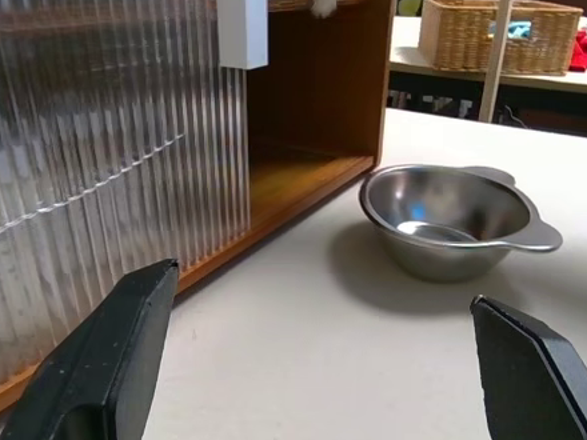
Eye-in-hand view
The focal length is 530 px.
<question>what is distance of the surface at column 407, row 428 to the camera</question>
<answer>about 22.8 centimeters</answer>
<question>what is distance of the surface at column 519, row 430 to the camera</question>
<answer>about 8.6 centimeters</answer>
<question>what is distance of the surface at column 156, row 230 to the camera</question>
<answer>about 27.5 centimeters</answer>
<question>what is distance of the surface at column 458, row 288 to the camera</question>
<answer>about 32.9 centimeters</answer>
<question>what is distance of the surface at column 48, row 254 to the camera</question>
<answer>about 22.7 centimeters</answer>
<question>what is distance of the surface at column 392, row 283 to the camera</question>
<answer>about 33.5 centimeters</answer>
